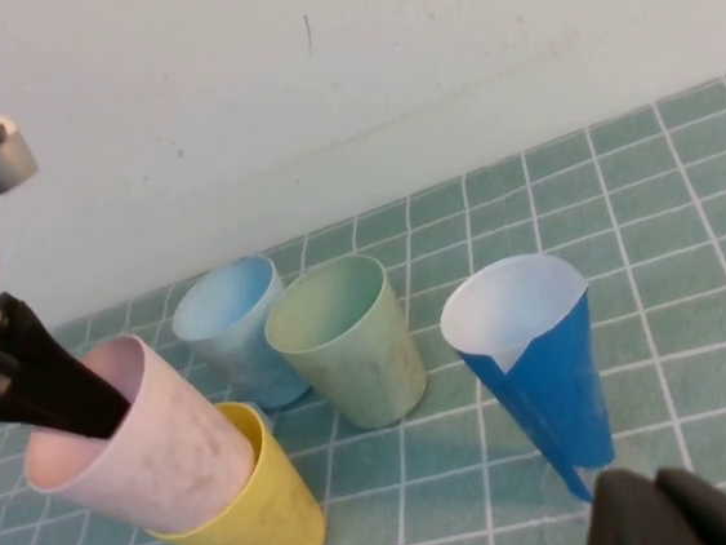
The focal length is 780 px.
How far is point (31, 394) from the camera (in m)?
0.318
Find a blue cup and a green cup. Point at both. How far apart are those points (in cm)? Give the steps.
Blue cup: pixel (516, 319), depth ≈ 34.0 cm
Green cup: pixel (335, 296), depth ≈ 49.1 cm
Difference across the image ≈ 7.9 cm
Depth difference = 49.1 - 34.0 = 15.1 cm
Straight-line distance = √(difference across the image² + depth difference²) = √(7.9² + 15.1²) = 17.0 cm
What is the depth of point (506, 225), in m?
0.571
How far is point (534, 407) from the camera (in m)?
0.323
